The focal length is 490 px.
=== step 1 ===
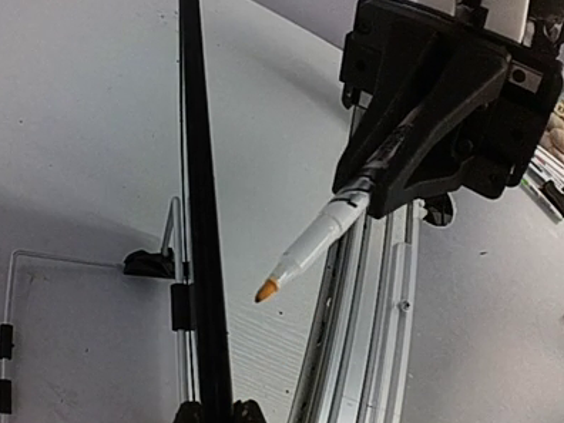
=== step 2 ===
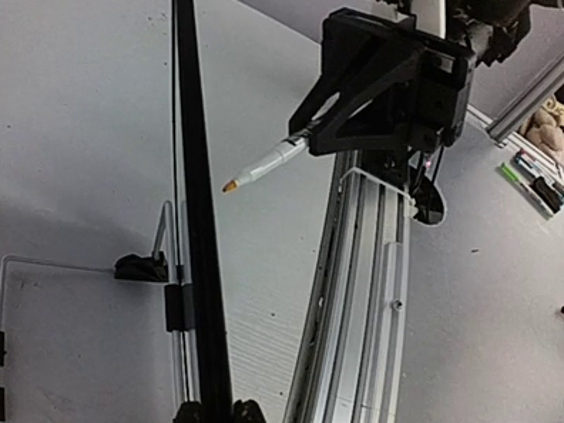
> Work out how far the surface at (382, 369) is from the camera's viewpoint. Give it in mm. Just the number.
462
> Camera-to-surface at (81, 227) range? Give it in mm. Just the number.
404
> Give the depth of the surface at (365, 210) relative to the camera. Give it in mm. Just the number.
578
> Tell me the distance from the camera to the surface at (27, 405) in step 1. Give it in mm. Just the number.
308
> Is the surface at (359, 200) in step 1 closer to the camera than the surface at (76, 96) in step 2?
yes
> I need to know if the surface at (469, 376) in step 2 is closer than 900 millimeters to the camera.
yes
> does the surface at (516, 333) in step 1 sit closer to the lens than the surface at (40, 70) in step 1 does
no
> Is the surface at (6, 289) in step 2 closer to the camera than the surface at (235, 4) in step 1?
yes
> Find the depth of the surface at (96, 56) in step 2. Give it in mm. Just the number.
519
